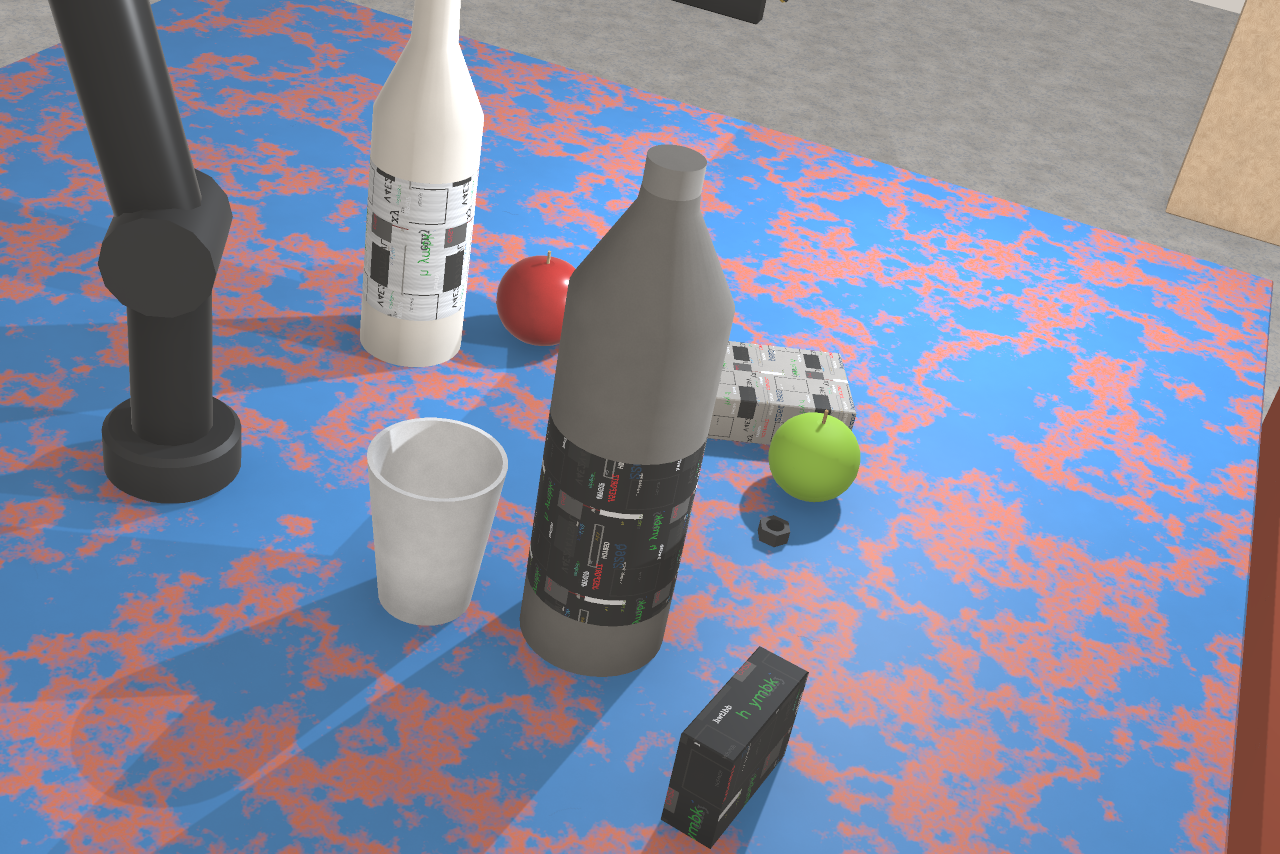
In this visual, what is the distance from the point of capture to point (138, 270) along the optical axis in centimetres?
86.5

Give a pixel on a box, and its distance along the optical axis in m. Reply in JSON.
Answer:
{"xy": [733, 746], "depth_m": 0.768}

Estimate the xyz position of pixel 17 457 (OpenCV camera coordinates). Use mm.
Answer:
(-397, 19, 971)

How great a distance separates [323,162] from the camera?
4.508 feet

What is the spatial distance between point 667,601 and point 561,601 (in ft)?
0.212

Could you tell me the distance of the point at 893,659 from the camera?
94.2 centimetres

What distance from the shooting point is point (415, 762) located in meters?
0.815

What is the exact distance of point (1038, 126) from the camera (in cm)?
380.5

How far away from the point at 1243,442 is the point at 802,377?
37.8 cm

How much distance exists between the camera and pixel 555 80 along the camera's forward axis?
1.612 meters

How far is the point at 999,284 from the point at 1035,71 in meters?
2.974

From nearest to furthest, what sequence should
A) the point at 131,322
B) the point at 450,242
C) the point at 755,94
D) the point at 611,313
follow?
1. the point at 611,313
2. the point at 131,322
3. the point at 450,242
4. the point at 755,94

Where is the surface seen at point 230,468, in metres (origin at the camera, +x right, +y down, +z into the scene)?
(-0.261, 0.026, 0.970)

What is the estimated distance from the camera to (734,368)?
3.686 feet

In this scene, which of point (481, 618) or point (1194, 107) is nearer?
point (481, 618)

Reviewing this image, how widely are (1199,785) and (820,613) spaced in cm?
24.4

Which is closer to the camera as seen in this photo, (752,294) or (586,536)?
(586,536)

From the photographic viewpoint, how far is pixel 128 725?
805 mm

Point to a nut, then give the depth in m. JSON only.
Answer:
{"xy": [773, 531], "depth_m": 1.012}
